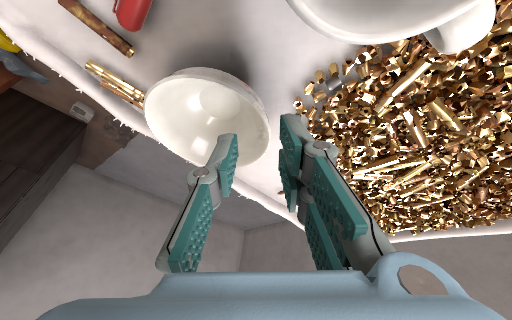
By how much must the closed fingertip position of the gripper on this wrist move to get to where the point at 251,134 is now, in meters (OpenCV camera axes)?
(-0.007, -0.025, 0.086)

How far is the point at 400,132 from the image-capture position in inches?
8.19

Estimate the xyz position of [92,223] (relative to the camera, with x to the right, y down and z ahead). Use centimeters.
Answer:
(-104.6, 40.6, 127.6)

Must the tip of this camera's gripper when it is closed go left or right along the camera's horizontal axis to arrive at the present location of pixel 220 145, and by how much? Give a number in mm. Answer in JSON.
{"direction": "left", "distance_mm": 24}

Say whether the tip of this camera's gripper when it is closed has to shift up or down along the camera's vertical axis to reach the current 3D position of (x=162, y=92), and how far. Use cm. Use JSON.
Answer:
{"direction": "up", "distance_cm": 5.6}

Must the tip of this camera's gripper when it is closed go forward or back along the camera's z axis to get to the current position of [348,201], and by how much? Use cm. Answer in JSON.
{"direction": "back", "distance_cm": 7.1}

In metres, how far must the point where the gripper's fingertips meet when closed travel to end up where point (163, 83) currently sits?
0.089

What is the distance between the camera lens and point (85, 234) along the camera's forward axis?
1234 millimetres

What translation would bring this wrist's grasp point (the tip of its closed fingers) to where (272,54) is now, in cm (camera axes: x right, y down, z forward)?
(1.2, -8.9, 4.2)

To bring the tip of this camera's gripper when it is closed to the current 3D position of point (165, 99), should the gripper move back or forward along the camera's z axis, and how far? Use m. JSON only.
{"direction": "forward", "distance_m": 0.055}

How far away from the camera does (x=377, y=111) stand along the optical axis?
18.3 cm

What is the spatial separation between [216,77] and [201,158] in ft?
0.359

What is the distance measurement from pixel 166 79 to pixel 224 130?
0.097 metres

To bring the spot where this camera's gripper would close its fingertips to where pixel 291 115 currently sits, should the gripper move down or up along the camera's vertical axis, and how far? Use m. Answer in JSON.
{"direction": "up", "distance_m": 0.026}

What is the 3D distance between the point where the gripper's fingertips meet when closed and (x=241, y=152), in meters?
0.097

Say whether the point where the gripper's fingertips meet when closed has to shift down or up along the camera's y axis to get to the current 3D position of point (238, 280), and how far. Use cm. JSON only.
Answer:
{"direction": "down", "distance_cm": 2.7}

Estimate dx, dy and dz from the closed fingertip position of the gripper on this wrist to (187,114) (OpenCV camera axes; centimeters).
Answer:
(-7.6, -4.7, 8.6)

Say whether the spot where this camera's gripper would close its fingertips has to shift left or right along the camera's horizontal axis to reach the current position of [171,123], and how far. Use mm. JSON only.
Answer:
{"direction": "left", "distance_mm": 90}

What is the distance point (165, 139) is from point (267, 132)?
0.352ft

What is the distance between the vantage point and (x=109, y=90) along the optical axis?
212mm
